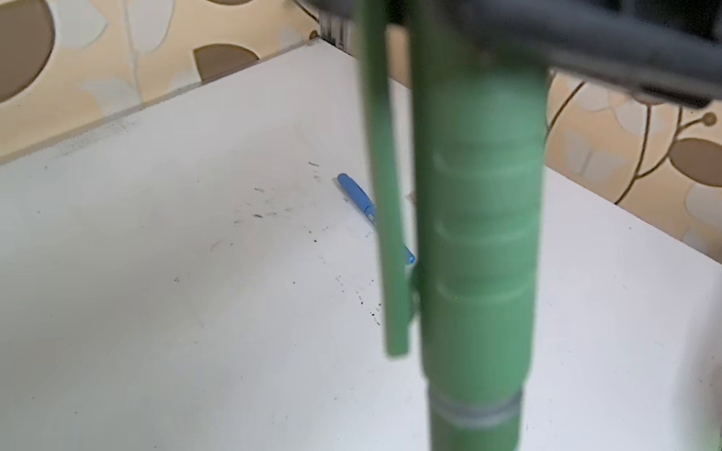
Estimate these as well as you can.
Input: Which is farther out, the point at <223, 128> or the point at <276, 340>?
Output: The more distant is the point at <223, 128>.
Input: Need the farther of the point at <38, 450> and the point at <27, 268> from the camera.
Output: The point at <27, 268>.
Input: Could you check which is nearer to the camera, the point at <84, 3> or the point at <656, 394>?
Output: Pretty sure it's the point at <656, 394>.
Input: Depth reading at the point at <264, 189>?
Output: 562 millimeters, roughly.
Input: How far are the point at <38, 450> and the point at <264, 189> from each other?
Output: Roughly 276 millimeters in a straight line.
Input: Could you tell me how far apart the point at <84, 3> and the point at <223, 128> really are?
Output: About 168 millimeters apart.
